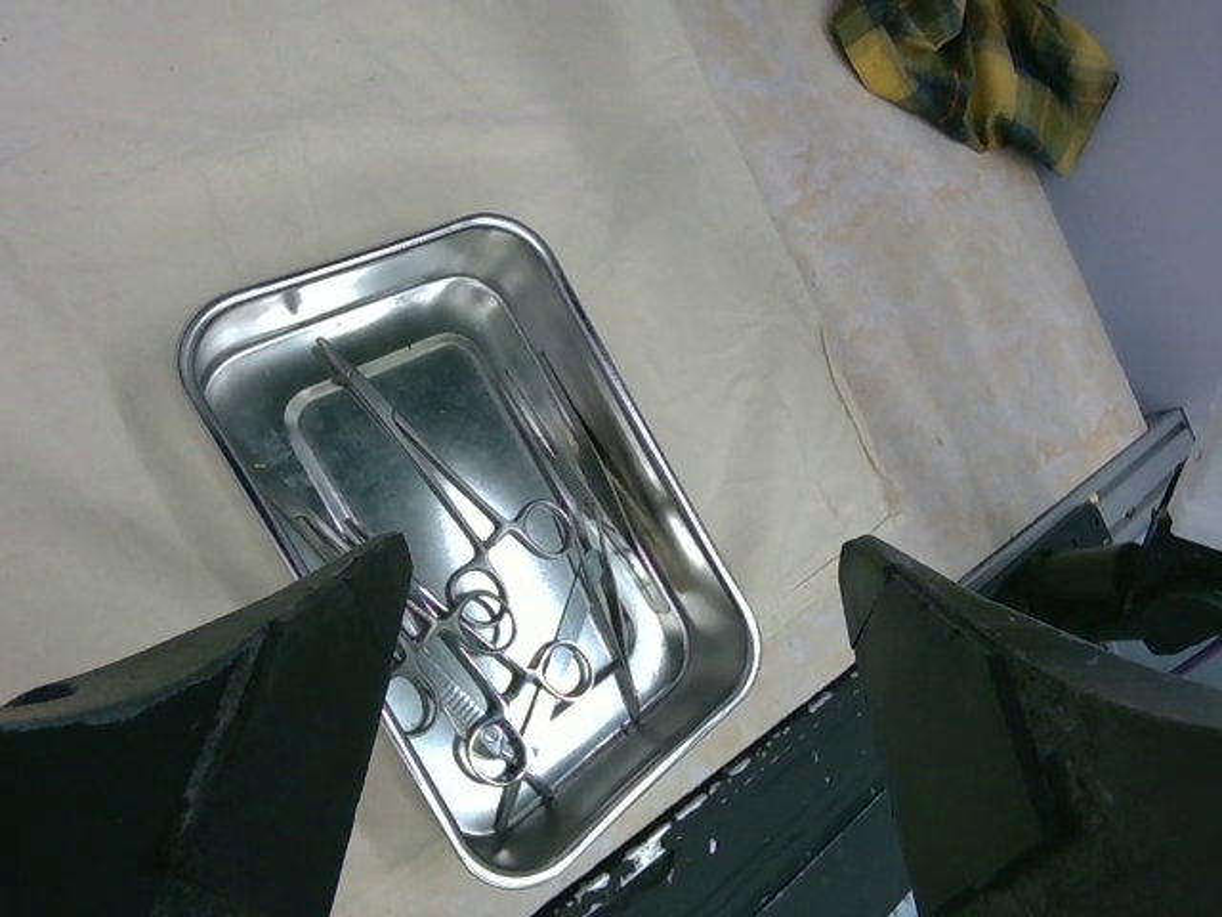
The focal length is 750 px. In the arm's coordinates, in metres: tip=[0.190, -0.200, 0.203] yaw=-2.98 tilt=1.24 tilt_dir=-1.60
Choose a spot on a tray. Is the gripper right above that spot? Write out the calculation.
Tray: at (461, 316)
Spot straight below the gripper: (413, 631)
Error right in the picture ~ 0.008 m
Error up in the picture ~ 0.145 m
Picture right, in the arm's axes = (cos(yaw), sin(yaw)) = (cos(-2.98), sin(-2.98)) = (-0.987, -0.161)
Picture up, in the arm's axes = (-sin(yaw), cos(yaw)) = (0.161, -0.987)
Move = error right * picture right + error up * picture up = 0.008 * (-0.987, -0.161) + 0.145 * (0.161, -0.987) = (0.015, -0.144) m
Target = tip + move = (0.190, -0.200) + (0.015, -0.144) = (0.205, -0.344) m
Length of the move = sqrt(0.015**2 + (-0.144)**2) = 0.145 m
Lined up (within 0.02 m)? 0.145 >= 0.02, so no
